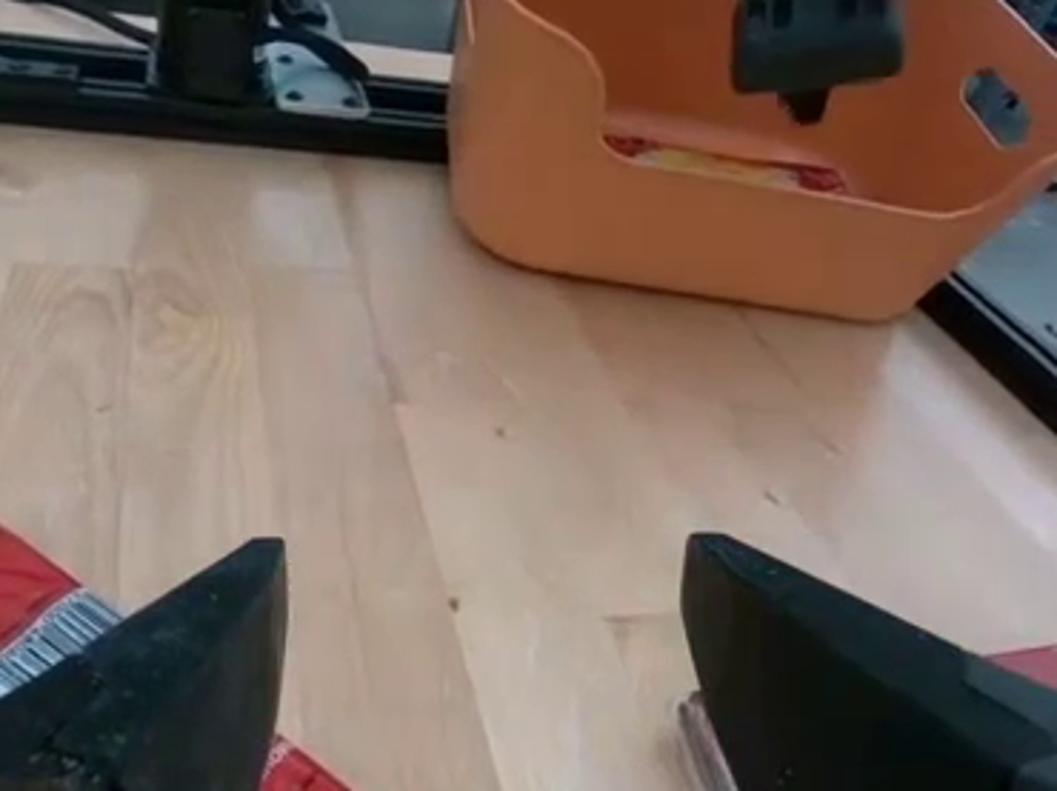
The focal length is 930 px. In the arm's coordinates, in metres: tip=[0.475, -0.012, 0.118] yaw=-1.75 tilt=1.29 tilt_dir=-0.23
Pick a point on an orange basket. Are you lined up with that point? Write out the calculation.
Orange basket: at (784, 235)
Spot straight below the gripper: below the image
Error right in the image ≈ 0.164 m
Error up in the image ≈ 0.275 m
Image right, in the arm's axes = (cos(yaw), sin(yaw)) = (cos(-1.75), sin(-1.75)) = (-0.178, -0.984)
Image up, in the arm's axes = (-sin(yaw), cos(yaw)) = (0.984, -0.178)
Move = error right × image right + error up × image up = 0.164 × (-0.178, -0.984) + 0.275 × (0.984, -0.178) = (0.241, -0.210) m
Goal = tip + move = (0.475, -0.012) + (0.241, -0.210) = (0.716, -0.222) m
Distance to move = √(0.241² + (-0.210)²) = 0.320 m
Lined up (within 0.02 m)? 0.320 ≥ 0.02, so no
